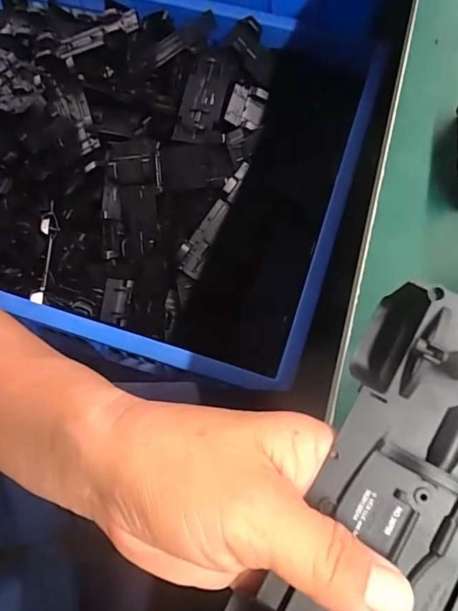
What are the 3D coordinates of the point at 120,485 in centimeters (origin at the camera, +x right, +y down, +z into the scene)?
(-3.6, 6.0, 14.9)

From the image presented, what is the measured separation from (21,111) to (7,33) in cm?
23.5

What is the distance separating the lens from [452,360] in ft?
0.487

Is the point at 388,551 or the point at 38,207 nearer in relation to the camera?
the point at 388,551

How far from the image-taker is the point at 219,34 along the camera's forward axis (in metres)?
0.797

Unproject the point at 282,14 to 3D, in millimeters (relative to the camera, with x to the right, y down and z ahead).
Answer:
(92, -501, 769)

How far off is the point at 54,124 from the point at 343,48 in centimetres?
52.5

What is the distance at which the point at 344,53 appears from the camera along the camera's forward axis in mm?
801

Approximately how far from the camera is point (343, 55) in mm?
803

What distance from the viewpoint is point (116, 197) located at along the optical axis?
0.753 metres

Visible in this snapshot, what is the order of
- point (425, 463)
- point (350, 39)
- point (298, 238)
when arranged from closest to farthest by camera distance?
point (425, 463) < point (298, 238) < point (350, 39)

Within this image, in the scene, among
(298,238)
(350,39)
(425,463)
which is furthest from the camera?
(350,39)

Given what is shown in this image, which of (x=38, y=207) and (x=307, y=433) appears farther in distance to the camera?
(x=38, y=207)

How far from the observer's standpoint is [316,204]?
0.675 meters

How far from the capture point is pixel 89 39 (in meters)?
0.793

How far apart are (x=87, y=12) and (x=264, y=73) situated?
0.383m

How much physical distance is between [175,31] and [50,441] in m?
0.858

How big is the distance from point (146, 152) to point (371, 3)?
43.9cm

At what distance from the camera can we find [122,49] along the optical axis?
32.14 inches

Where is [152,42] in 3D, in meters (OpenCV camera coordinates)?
(-0.145, -0.501, 0.850)

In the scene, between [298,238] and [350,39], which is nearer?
[298,238]

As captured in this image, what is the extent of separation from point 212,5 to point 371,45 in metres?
0.288

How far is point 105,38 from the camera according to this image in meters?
0.794
